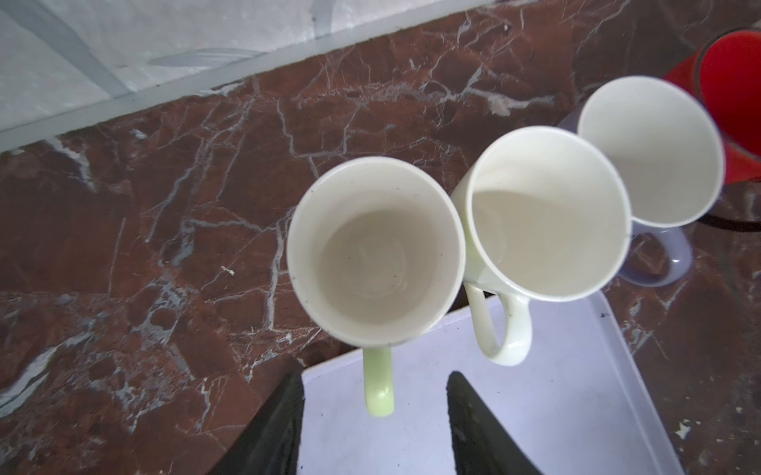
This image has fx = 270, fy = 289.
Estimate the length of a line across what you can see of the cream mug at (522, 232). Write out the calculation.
Actual span ≈ 7.6 cm
Opposite edges: (466, 173), (583, 297)
Apparent span = √((583 - 466)² + (297 - 173)²) = 170 px
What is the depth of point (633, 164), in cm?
18.7
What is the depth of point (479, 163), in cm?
13.1
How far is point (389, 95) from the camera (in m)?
0.250
